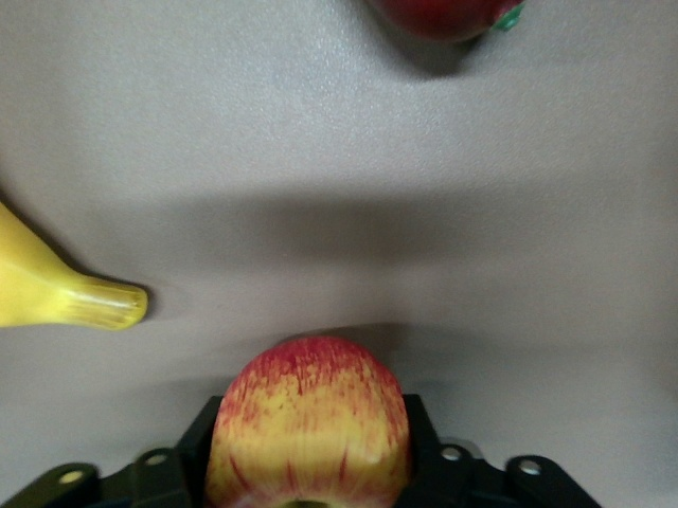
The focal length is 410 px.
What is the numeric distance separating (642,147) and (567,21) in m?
0.05

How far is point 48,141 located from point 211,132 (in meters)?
0.06

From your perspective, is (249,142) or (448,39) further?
(249,142)

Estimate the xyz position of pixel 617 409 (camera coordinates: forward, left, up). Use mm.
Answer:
(168, -114, -62)

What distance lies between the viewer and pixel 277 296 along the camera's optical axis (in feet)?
0.51

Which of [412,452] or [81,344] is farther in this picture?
[81,344]

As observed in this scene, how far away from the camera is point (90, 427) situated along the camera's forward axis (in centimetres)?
17.1

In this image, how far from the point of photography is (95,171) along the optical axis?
5.61 inches

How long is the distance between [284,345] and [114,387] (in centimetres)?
7.8

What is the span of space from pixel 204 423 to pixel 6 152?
0.12 meters

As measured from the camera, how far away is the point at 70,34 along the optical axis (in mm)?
131

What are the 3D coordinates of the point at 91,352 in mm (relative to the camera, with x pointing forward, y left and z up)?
(162, 100, -38)

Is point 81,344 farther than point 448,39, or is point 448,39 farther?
point 81,344

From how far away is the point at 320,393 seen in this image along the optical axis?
0.12 metres

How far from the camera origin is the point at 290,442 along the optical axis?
0.11 metres

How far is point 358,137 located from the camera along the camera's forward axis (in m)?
0.14

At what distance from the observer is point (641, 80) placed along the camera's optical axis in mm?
134

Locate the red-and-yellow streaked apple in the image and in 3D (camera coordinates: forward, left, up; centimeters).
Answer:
[308, 422], at (11.4, 0.9, -4.6)
